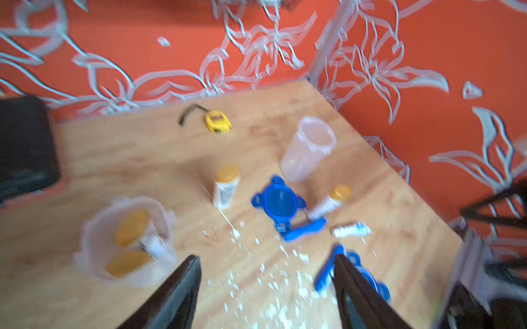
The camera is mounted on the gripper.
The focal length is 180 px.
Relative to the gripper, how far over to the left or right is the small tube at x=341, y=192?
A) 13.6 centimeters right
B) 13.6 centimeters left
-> A)
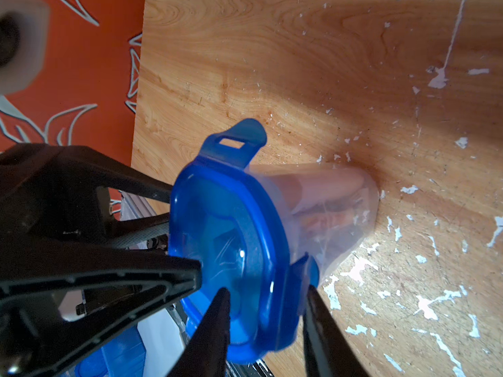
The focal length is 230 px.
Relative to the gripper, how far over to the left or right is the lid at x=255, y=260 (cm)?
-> 0.5 centimeters left
